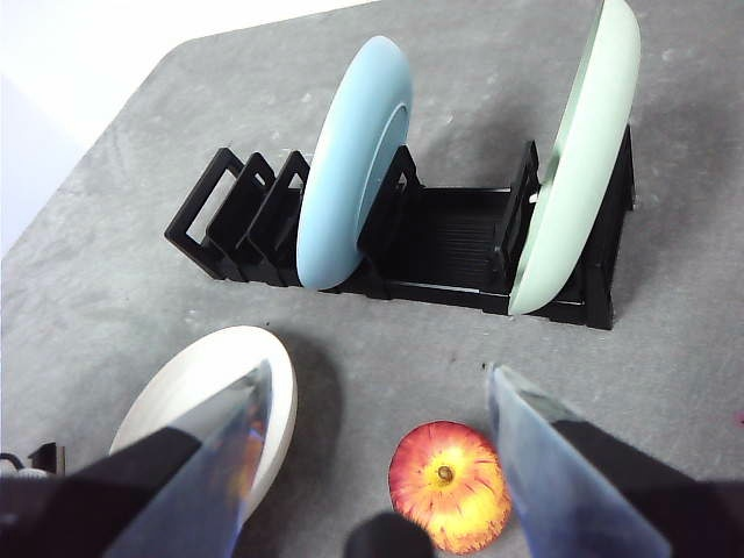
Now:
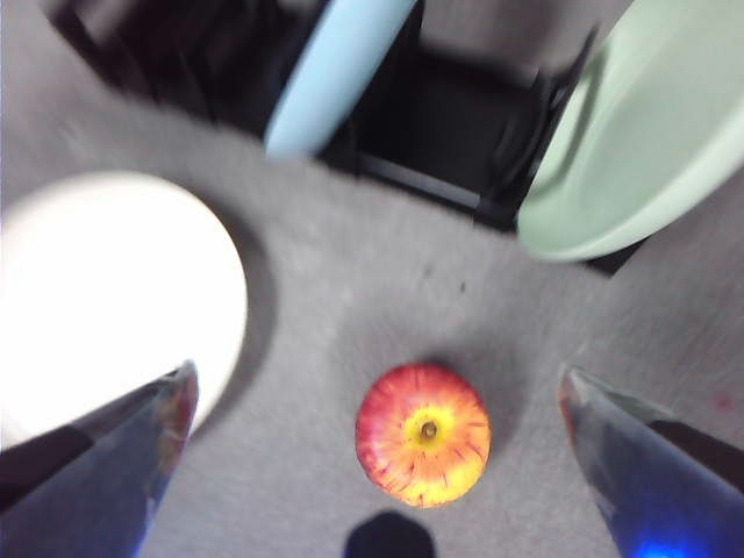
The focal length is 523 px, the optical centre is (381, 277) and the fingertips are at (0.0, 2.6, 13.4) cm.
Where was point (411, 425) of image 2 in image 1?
[431, 472]
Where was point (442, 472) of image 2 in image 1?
[456, 504]
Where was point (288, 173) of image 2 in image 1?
[338, 308]
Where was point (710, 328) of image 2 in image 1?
[713, 356]
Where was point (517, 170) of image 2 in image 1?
[505, 260]
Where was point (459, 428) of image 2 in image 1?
[468, 466]
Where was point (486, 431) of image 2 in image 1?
[493, 467]
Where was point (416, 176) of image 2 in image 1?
[430, 287]
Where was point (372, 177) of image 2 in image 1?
[401, 298]
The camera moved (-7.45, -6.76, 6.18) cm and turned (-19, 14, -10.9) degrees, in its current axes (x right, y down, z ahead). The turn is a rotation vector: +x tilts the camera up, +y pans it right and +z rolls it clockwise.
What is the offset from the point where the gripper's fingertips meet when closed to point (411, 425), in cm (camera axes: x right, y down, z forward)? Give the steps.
Same point in image 1: (431, 472)
Lens distortion: small
Without the rotation = (431, 472) rotated by (19, -14, 10.9) degrees = (283, 285)
Shift in y = 285 - 425 = -140 px
Pixels from centre = 285 - 277 = 8 px
Depth = (focal length * move down - pixels from centre * move ahead) / shift = (523 * (-6.76) - 8 * 6.18) / (-140) = (-3535.48 - 49.44) / (-140) = -3584.92 / (-140) = 25.6 cm
Right of the camera = (x - centre x) * depth / focal length = (411 - 381) * 25.6 / 523 = 1.5 cm
Down from the camera = (y - centre y) * depth / focal length = (425 - 277) * 25.6 / 523 = 7.2 cm
From the fingertips = (right, down, depth) - fingertips = (1.5, 7.2, 25.6) - (0.0, 2.6, 13.4) = (1.5, 4.6, 12.2) cm
Between the fingers? no
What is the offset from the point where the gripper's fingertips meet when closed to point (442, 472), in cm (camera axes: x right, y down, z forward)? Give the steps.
Same point in image 1: (456, 504)
Lens distortion: small
Without the rotation = (456, 504) rotated by (19, -14, 10.9) degrees = (301, 316)
Shift in y = 316 - 472 = -156 px
Pixels from centre = 316 - 277 = 39 px
Depth = (focal length * move down - pixels from centre * move ahead) / shift = (523 * (-6.76) - 39 * 6.18) / (-156) = (-3535.48 - 241.02) / (-156) = -3776.5 / (-156) = 24.2 cm
Right of the camera = (x - centre x) * depth / focal length = (442 - 381) * 24.2 / 523 = 2.8 cm
Down from the camera = (y - centre y) * depth / focal length = (472 - 277) * 24.2 / 523 = 9.0 cm
From the fingertips = (right, down, depth) - fingertips = (2.8, 9.0, 24.2) - (0.0, 2.6, 13.4) = (2.8, 6.4, 10.8) cm
Between the fingers? no
